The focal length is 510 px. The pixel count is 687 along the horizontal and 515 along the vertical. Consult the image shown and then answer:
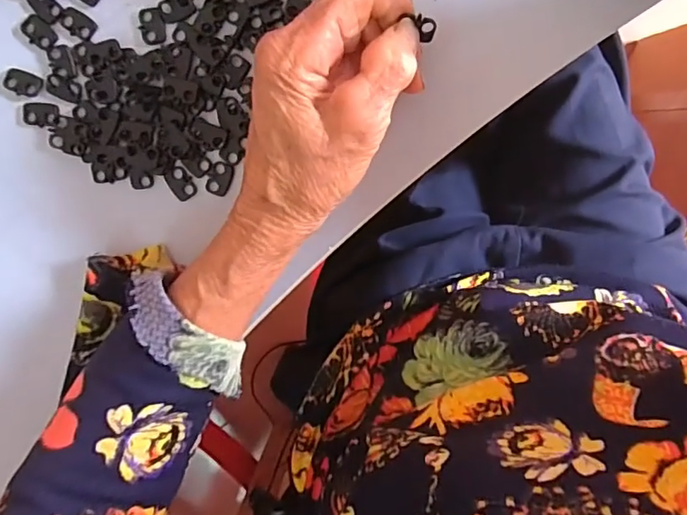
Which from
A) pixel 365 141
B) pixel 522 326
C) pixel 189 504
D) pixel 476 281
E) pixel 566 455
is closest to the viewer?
pixel 365 141

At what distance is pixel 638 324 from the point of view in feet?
0.97

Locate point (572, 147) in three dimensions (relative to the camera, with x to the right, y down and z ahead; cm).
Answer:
(18.4, -8.8, 38.5)

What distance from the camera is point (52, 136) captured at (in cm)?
28.3

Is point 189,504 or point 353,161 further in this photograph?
point 189,504

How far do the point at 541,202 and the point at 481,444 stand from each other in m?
0.22

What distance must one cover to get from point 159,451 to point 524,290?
0.778 feet

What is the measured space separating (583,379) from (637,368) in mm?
31

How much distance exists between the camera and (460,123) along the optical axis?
26.8cm

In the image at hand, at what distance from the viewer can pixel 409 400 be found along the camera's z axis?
0.34m

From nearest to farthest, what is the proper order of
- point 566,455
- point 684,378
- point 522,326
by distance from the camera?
1. point 566,455
2. point 684,378
3. point 522,326

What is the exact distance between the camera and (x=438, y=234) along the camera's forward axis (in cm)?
42.0

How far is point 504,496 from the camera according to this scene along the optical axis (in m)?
0.23

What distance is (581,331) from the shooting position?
1.038 feet

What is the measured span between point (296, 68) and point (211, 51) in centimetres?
8.6

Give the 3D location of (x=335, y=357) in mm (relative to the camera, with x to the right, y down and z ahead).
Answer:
(-4, 70, 389)

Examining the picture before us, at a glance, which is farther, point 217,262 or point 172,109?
point 172,109

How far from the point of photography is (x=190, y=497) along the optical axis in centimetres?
127.9

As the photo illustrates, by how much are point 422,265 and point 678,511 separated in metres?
0.22

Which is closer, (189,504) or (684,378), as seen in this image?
(684,378)

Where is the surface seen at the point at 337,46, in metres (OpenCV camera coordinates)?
(-0.002, -0.090, 0.210)

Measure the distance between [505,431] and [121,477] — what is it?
0.19 m

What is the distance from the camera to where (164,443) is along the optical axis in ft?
0.89
